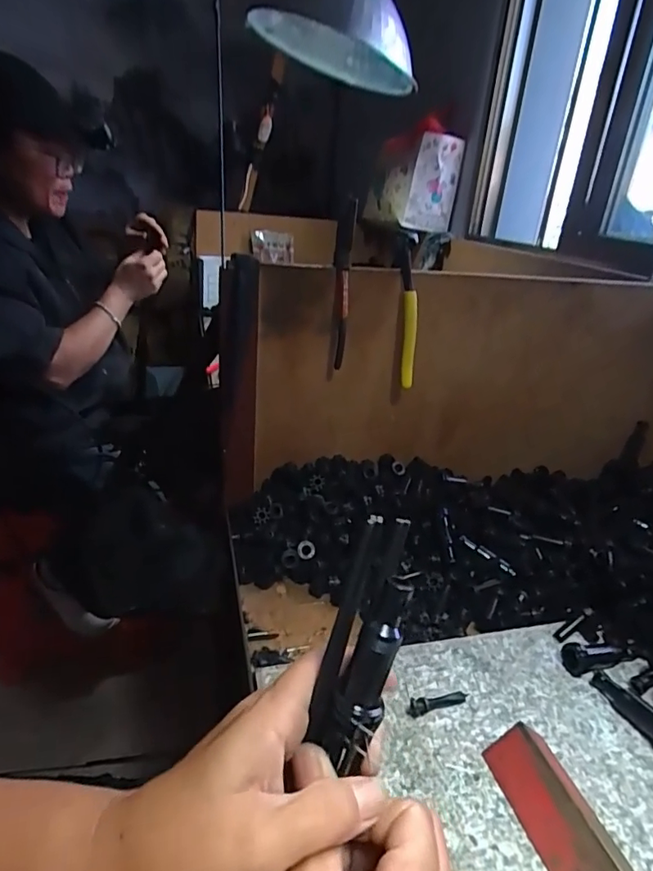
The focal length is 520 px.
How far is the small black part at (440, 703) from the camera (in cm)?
38.7
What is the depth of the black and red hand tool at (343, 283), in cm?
52.5
